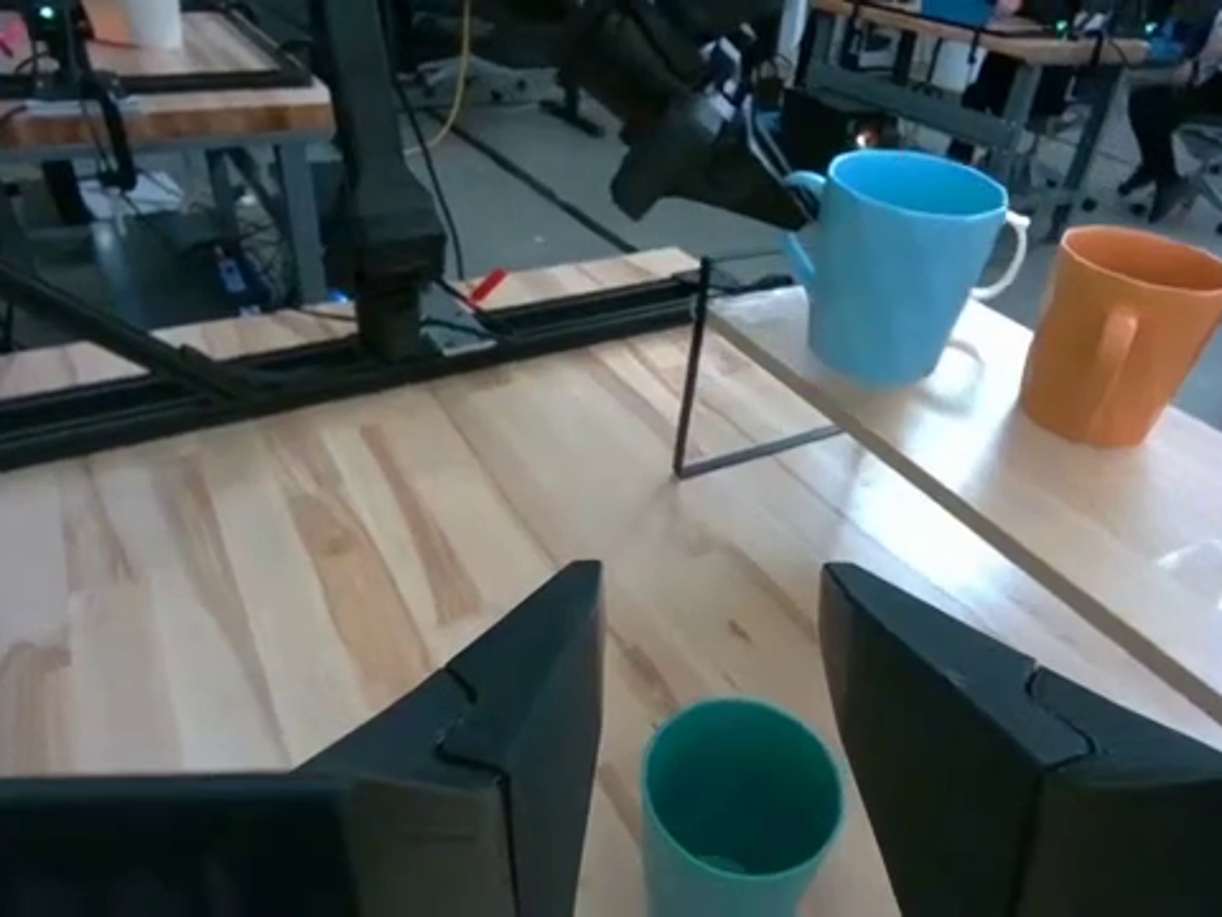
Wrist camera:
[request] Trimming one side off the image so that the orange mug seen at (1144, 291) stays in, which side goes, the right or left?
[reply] Left.
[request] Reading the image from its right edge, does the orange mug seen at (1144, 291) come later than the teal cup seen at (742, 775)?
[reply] No.
